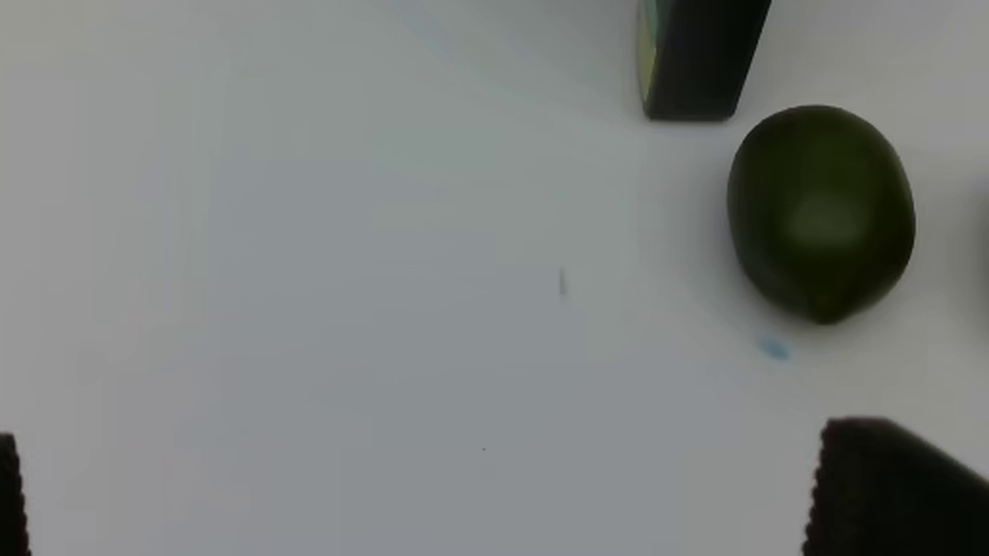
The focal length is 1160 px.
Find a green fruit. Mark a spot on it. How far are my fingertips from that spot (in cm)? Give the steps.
Where the fingertips would meet: at (416, 462), depth ≈ 12.4 cm
Green fruit: at (820, 195), depth ≈ 37.1 cm
Forward = object depth - fingertip depth = 37.1 - 12.4 = 24.7 cm
Right of the fingertips ≈ 13.4 cm
Down from the fingertips ≈ -2.5 cm
Distance = sqrt(forward^2 + right^2 + down^2) = sqrt(24.7^2 + 13.4^2 + (-2.5)^2) = 28.2 cm
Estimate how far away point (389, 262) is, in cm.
41.5
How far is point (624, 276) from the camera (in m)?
0.409
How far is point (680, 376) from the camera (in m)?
0.387
